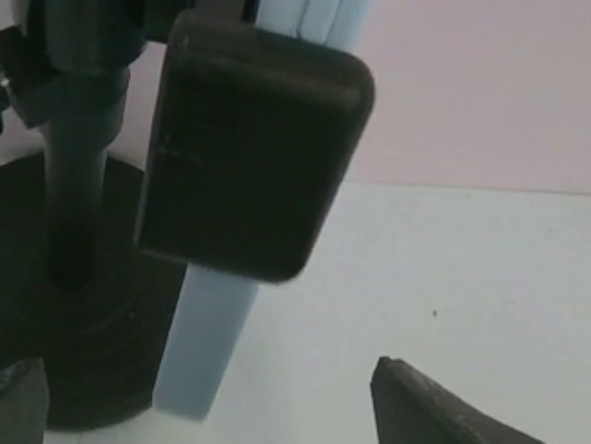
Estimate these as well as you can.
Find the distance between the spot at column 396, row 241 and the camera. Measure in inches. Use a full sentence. In camera coordinates, the spot at column 396, row 241 has a depth of 12.2in.
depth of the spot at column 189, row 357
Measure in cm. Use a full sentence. The spot at column 189, row 357 has a depth from the camera of 12.2cm.
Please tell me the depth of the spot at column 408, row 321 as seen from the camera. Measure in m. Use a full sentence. The spot at column 408, row 321 sits 0.294m from the camera.
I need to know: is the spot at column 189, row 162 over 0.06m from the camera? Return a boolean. True
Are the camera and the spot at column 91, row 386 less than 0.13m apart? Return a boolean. False
